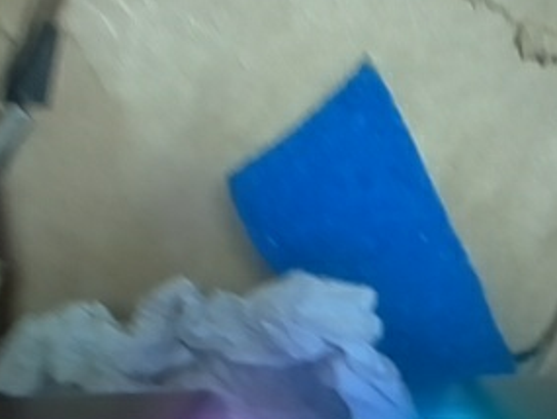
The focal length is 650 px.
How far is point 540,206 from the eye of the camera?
0.121 meters

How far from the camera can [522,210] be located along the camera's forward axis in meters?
0.121

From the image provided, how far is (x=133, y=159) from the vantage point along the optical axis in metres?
0.118

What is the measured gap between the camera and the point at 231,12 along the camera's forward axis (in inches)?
4.57

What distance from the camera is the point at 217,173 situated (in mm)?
118

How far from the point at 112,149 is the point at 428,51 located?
6.1 cm

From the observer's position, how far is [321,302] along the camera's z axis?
3.60 inches

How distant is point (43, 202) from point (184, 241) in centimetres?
2.6

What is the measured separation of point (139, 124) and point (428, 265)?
0.186 feet

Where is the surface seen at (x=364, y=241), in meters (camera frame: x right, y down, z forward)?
(0.014, 0.005, 0.104)

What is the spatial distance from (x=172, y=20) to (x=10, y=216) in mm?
46

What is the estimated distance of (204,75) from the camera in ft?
0.384

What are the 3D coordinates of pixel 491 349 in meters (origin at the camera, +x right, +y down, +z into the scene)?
(0.036, 0.024, 0.107)

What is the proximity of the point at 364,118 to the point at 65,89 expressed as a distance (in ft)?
0.176

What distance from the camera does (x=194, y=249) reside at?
4.70 inches

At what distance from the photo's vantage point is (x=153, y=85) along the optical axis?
0.117m

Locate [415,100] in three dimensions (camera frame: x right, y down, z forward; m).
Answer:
(0.025, -0.020, 0.119)

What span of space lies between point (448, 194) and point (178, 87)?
2.11 inches
